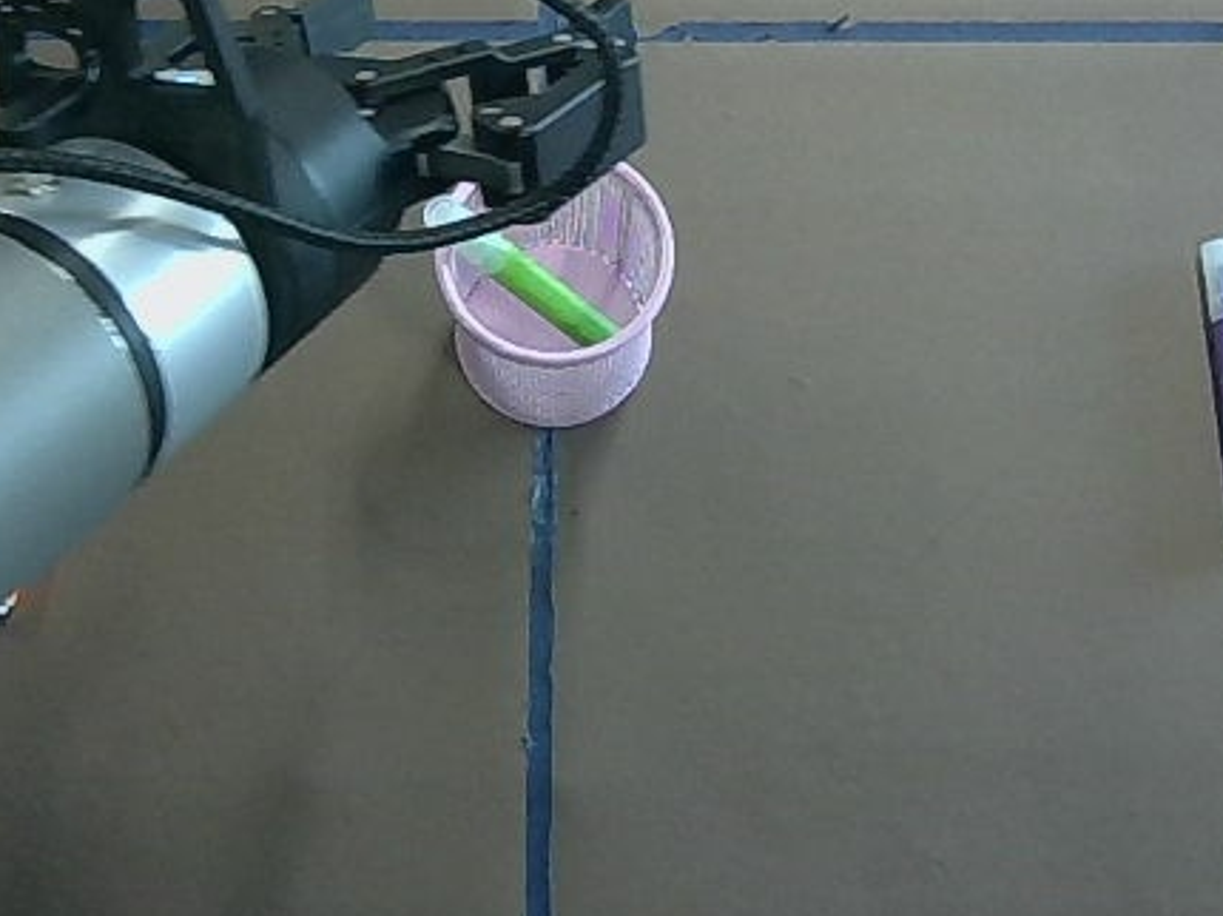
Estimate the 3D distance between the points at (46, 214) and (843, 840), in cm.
46.2
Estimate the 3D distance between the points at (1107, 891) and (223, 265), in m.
0.485
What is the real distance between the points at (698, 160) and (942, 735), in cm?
26.6
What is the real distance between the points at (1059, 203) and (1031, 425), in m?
0.102
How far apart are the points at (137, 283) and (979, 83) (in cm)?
54.1
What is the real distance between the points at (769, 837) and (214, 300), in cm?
41.8
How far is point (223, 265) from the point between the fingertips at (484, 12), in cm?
18.5
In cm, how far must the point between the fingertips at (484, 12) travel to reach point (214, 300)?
19.2
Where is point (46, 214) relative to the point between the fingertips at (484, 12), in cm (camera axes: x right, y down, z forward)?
-8.6, 6.7, -17.8
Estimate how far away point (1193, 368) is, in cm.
84.7
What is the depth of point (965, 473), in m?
0.828
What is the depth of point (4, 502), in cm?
39.4
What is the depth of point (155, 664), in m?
0.795
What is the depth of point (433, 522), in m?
0.820
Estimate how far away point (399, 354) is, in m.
0.845
